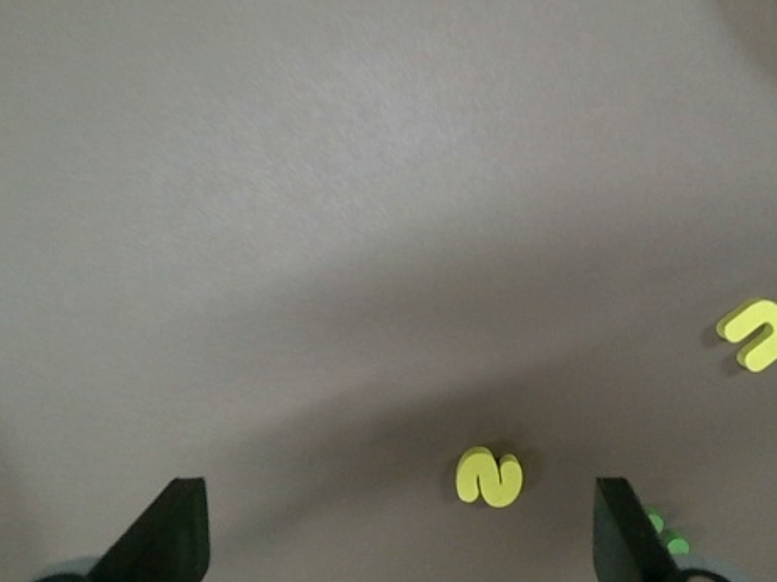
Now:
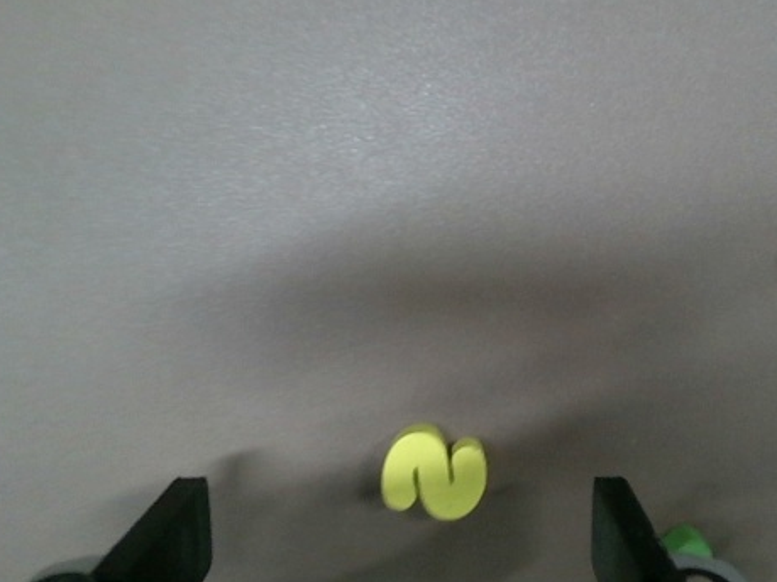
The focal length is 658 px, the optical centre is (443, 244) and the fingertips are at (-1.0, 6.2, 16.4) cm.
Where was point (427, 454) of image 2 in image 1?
[484, 466]
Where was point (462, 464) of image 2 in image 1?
[507, 471]
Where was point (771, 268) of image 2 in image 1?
[695, 340]
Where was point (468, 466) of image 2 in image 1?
[510, 472]
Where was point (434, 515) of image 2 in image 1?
[490, 504]
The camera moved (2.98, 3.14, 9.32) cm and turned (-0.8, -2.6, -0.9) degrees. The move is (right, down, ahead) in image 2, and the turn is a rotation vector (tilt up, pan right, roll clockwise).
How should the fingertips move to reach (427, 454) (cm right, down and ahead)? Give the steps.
Same point in image 1: (484, 466)
Lens distortion: small
With the camera's turn undone = (484, 466) rotated by (0.8, 2.6, 0.9) degrees = (510, 457)
Parallax in x = 510 − 427 = 83 px
Pixels from centre = 510 − 443 = 67 px
Depth = (focal length × move right − pixels from centre × move ahead) / parallax = (658 × 2.98 − 67 × 9.32) / 83 = (1960.84 − 624.44) / 83 = 1336.4 / 83 = 16.1 cm
Right of the camera = (x − centre x) × depth / focal length = (427 − 443) × 16.1 / 658 = -0.4 cm
Down from the camera = (y − centre y) × depth / focal length = (454 − 244) × 16.1 / 658 = 5.1 cm
Offset = (right, down, depth) − fingertips = (-0.4, 5.1, 16.1) − (-1.0, 6.2, 16.4) = (0.6, -1.1, -0.3) cm
Would closing now pinch that exact spot? maybe
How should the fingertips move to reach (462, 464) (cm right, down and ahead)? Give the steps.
Same point in image 1: (507, 471)
Lens distortion: small
With the camera's turn undone = (507, 471) rotated by (0.8, 2.6, 0.9) degrees = (533, 463)
Parallax in x = 533 − 462 = 71 px
Pixels from centre = 533 − 443 = 90 px
Depth = (focal length × move right − pixels from centre × move ahead) / parallax = (658 × 2.98 − 90 × 9.32) / 71 = (1960.84 − 838.8) / 71 = 1122.04 / 71 = 15.8 cm
Right of the camera = (x − centre x) × depth / focal length = (462 − 443) × 15.8 / 658 = 0.5 cm
Down from the camera = (y − centre y) × depth / focal length = (464 − 244) × 15.8 / 658 = 5.3 cm
Offset = (right, down, depth) − fingertips = (0.5, 5.3, 15.8) − (-1.0, 6.2, 16.4) = (1.5, -0.9, -0.6) cm
Would closing now pinch that exact spot? yes
